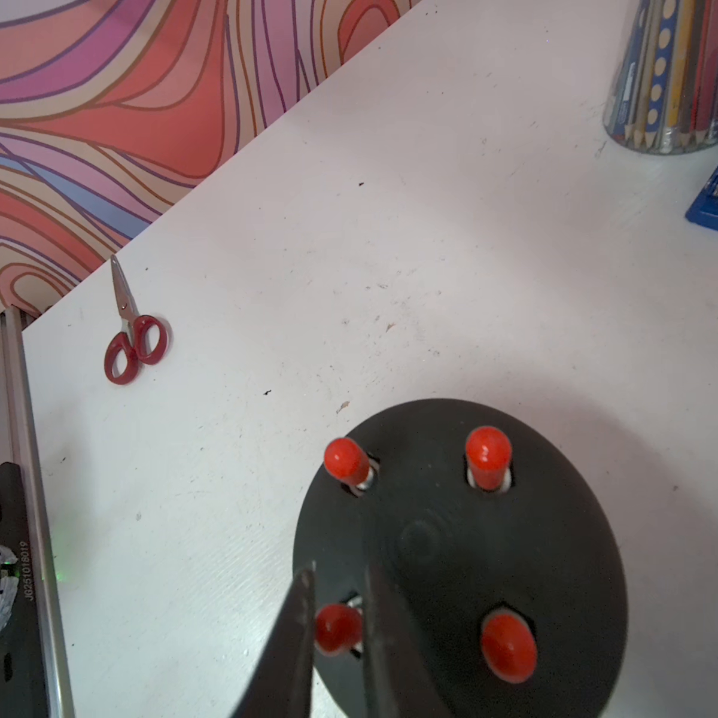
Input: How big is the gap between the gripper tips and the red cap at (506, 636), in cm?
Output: Estimated at 3.6 centimetres.
